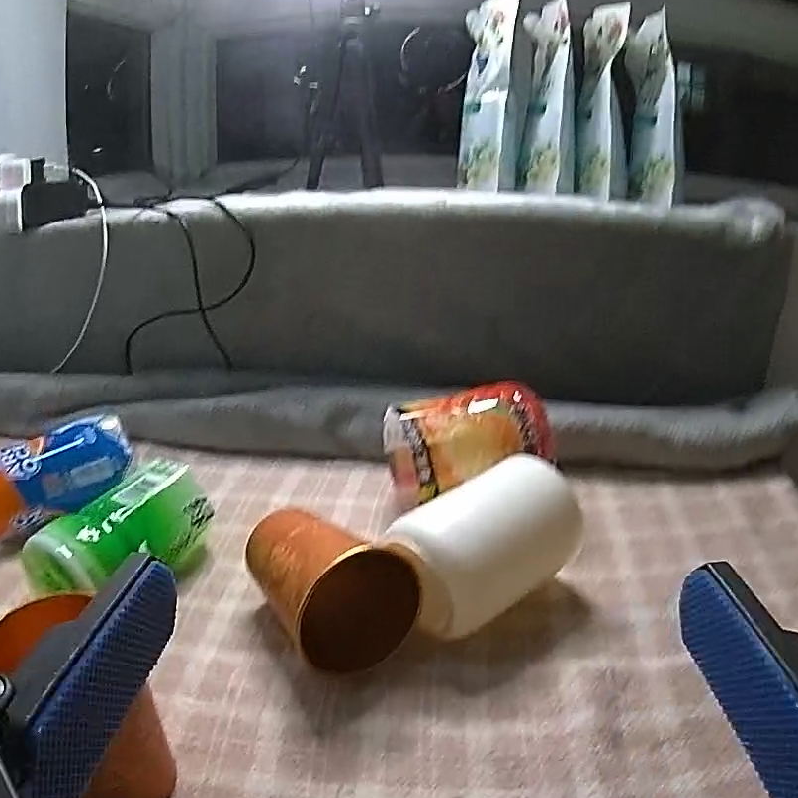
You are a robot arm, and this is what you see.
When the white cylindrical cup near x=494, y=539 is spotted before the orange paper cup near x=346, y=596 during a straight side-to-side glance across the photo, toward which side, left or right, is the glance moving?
left

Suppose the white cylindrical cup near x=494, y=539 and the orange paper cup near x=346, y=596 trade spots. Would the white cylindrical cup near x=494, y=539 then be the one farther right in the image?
no

